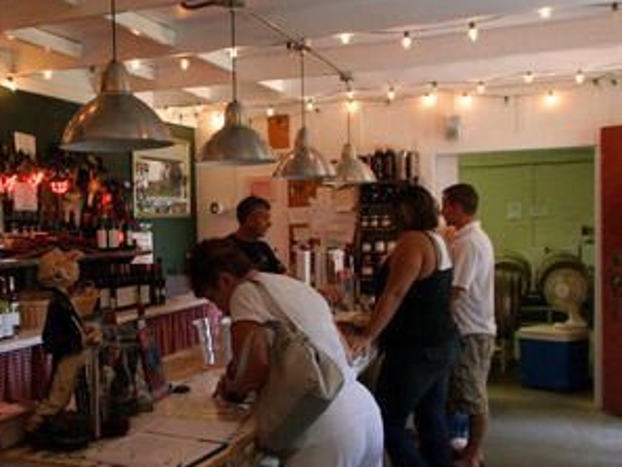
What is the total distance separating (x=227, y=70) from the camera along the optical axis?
6.45 metres

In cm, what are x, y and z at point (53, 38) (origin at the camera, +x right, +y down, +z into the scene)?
(-191, -142, 545)

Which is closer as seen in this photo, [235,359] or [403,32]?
[235,359]

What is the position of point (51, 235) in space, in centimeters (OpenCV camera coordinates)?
(-197, 2, 553)

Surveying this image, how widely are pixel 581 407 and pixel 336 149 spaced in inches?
138

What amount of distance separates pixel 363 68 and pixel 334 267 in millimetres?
2361

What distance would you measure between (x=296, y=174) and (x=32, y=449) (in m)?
3.40

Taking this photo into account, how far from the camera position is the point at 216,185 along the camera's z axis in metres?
8.49

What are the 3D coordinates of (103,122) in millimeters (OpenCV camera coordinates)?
(-878, -460, 3117)

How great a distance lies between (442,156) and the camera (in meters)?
8.17

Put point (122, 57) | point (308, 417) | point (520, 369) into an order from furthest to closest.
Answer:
1. point (520, 369)
2. point (122, 57)
3. point (308, 417)

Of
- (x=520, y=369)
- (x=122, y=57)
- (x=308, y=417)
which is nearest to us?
(x=308, y=417)

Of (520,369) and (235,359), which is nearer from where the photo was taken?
(235,359)

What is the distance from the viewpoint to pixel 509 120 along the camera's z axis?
775 cm

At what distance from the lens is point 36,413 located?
2.37 m

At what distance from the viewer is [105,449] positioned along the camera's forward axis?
89.9 inches

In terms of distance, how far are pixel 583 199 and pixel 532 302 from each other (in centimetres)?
121

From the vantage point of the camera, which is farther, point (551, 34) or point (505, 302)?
point (505, 302)

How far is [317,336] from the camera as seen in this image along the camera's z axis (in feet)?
7.98

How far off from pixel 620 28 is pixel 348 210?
3.29m

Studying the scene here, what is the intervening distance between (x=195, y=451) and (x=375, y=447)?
2.12 ft

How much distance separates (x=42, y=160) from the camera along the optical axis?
19.0ft

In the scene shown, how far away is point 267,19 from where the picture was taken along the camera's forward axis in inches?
195
